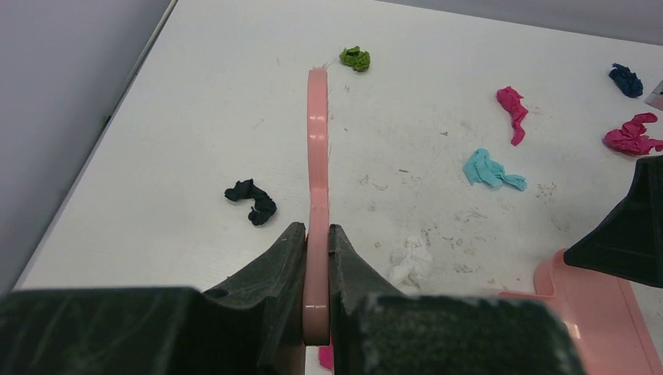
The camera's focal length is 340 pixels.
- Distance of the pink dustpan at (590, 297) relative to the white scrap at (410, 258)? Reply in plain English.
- Measured in 3D, the distance from the white scrap at (410, 258) to the pink dustpan at (590, 297) is 21.6 centimeters.
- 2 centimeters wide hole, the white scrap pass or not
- no
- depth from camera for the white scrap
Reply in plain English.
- Looking through the camera, the white scrap is about 37.4 centimeters away.
